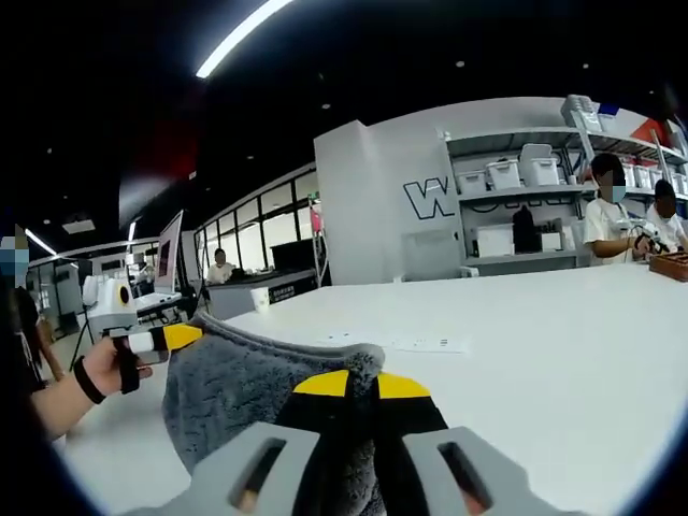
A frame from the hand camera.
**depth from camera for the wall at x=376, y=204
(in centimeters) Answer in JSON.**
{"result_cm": 256.4}

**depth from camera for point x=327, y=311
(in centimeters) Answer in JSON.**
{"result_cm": 68.7}

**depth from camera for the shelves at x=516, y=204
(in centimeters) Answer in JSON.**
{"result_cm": 197.3}

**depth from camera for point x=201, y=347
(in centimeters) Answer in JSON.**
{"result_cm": 18.0}

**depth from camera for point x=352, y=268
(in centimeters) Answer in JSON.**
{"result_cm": 278.7}

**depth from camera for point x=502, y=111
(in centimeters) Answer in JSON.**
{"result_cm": 179.8}

